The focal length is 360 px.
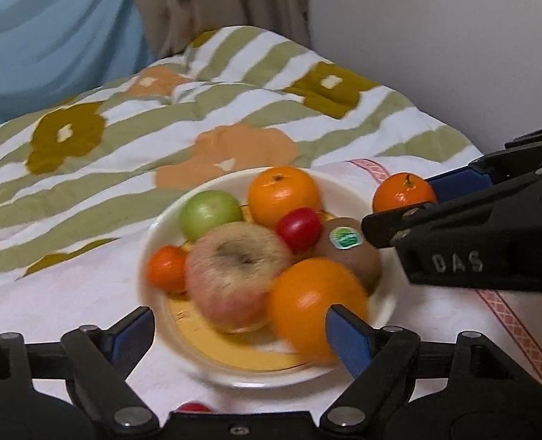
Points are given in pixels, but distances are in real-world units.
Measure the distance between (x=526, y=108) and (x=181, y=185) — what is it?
0.801 metres

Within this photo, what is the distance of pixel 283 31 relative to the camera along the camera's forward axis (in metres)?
1.365

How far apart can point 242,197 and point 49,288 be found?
210mm

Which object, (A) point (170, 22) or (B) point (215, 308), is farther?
(A) point (170, 22)

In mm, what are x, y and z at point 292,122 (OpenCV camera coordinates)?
(48, -209, 760)

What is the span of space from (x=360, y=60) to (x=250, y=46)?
1.379ft

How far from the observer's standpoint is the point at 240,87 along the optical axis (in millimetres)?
843

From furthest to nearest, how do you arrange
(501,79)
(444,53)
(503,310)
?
(444,53) > (501,79) > (503,310)

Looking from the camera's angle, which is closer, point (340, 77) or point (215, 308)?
point (215, 308)

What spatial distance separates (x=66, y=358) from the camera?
84mm

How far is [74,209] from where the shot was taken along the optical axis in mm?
661

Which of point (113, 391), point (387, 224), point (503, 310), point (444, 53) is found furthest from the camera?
point (444, 53)

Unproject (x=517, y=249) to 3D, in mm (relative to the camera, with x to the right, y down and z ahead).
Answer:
(64, 7, 78)

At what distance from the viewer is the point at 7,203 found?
689mm

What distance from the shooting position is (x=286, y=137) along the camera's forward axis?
72.8 cm

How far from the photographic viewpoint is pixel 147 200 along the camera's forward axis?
25.46 inches

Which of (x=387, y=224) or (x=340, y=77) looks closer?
(x=387, y=224)

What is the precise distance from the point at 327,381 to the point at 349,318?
0.121m

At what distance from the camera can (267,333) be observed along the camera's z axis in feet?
0.812

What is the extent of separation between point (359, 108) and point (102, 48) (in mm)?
1078

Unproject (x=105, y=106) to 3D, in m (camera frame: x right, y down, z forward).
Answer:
(-0.425, -0.301, 0.839)

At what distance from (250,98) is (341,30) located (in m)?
0.630

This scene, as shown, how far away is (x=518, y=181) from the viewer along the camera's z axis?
104mm
